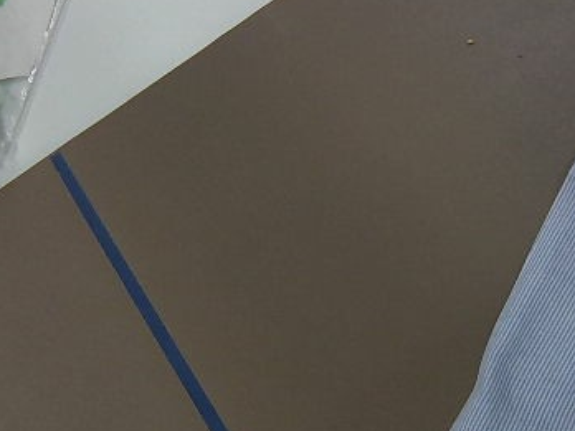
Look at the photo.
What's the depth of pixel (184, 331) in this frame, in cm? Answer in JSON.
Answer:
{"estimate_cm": 54.2}
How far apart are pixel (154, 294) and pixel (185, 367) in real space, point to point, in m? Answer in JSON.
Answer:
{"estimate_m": 0.063}
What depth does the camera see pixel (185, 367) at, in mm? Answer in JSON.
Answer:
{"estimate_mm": 528}
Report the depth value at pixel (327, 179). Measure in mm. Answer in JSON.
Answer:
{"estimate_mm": 569}
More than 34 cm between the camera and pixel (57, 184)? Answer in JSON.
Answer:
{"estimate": true}
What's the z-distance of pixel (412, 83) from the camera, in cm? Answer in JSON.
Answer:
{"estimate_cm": 58.9}
